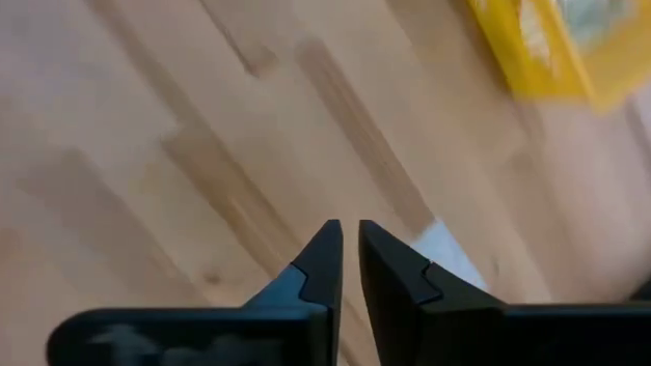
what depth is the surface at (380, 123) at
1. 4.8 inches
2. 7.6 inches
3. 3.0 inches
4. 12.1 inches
2.
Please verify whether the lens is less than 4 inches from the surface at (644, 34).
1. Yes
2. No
2.
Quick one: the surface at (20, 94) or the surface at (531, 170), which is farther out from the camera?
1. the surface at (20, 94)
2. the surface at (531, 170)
2.
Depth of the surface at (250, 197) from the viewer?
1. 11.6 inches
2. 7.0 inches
2.
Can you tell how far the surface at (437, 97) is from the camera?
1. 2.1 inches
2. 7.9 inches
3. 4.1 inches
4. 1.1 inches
2.
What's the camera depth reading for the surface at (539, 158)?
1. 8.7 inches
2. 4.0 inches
1.
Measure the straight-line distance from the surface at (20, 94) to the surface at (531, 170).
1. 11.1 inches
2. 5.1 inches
1.
